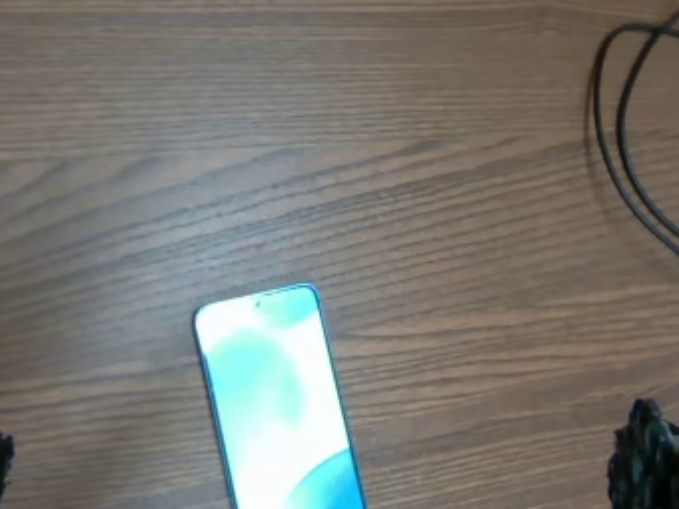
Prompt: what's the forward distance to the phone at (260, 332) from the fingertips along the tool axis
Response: 241 mm.

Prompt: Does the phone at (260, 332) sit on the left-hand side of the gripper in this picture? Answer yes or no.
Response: Yes.

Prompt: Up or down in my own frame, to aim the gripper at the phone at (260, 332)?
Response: Down.

